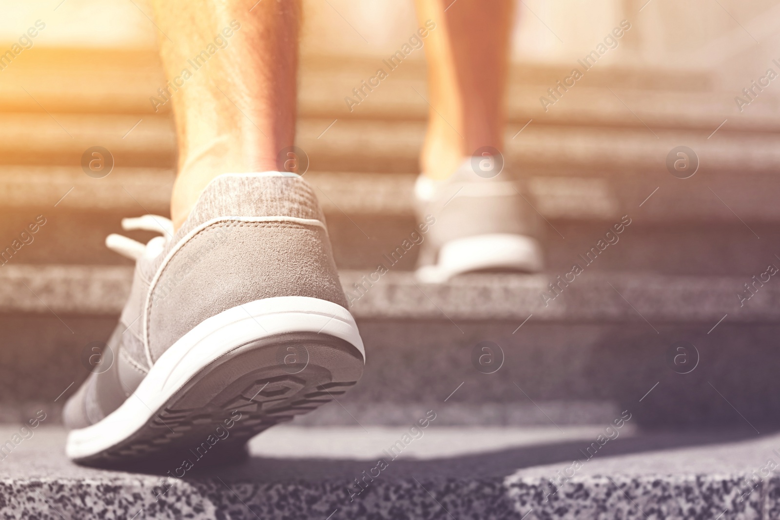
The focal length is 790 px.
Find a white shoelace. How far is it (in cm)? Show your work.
Location: (136, 245)
Edge pixels: (106, 246), (172, 227)
Size in pixels = √((172 - 106)² + (246 - 227)²) = 69 px
Actual size ≈ 3.9 cm
Depth = focal length × actual size / size in pixels = 790 × 3.9 / 69 = 44.7 cm
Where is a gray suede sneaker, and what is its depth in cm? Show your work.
Location: (220, 329)
Edge pixels: (107, 465), (318, 205)
Size in pixels = √((318 - 107)² + (465 - 205)²) = 335 px
Actual size ≈ 16.6 cm
Depth = focal length × actual size / size in pixels = 790 × 16.6 / 335 = 39.1 cm
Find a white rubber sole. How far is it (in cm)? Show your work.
Location: (208, 352)
Edge pixels: (66, 446), (335, 303)
Size in pixels = √((335 - 66)² + (446 - 303)²) = 305 px
Actual size ≈ 14.6 cm
Depth = focal length × actual size / size in pixels = 790 × 14.6 / 305 = 37.8 cm
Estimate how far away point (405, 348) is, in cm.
61.8
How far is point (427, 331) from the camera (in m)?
0.618
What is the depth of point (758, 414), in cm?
63.0
